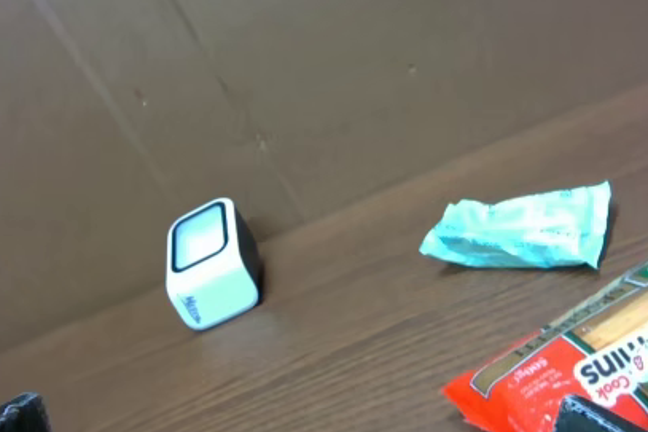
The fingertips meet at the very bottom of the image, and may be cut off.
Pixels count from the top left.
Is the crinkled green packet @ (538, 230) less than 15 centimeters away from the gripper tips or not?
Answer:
Nope.
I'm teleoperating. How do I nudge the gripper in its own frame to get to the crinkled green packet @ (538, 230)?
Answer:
Right 17.5 centimeters; down 8.5 centimeters; forward 27.7 centimeters.
